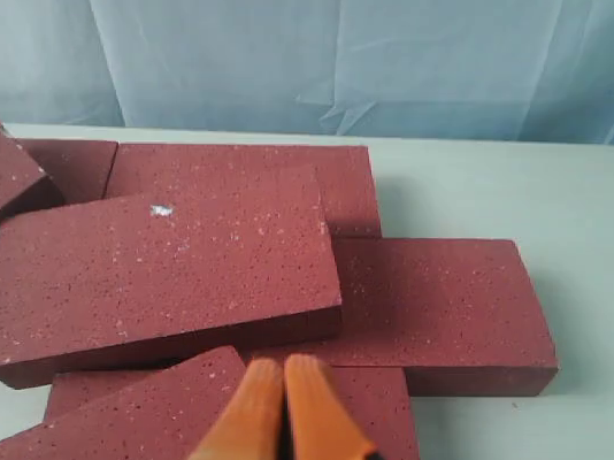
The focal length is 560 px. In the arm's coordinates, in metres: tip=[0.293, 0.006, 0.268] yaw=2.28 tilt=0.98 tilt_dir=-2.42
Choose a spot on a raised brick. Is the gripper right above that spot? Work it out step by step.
Raised brick: at (158, 274)
Going straight down, the gripper lands: below the picture
Offset right in the picture ~ -0.087 m
Offset up in the picture ~ 0.168 m
Picture right, in the arm's axes = (cos(yaw), sin(yaw)) = (cos(2.28), sin(2.28)) = (-0.651, 0.759)
Picture up, in the arm's axes = (-sin(yaw), cos(yaw)) = (-0.759, -0.651)
Move = offset right * picture right + offset up * picture up = -0.087 * (-0.651, 0.759) + 0.168 * (-0.759, -0.651) = (-0.071, -0.175) m
Target = tip + move = (0.293, 0.006) + (-0.071, -0.175) = (0.222, -0.169) m
Distance to move = sqrt((-0.071)**2 + (-0.175)**2) = 0.189 m
Lined up (within 0.02 m)? 0.189 >= 0.02, so no
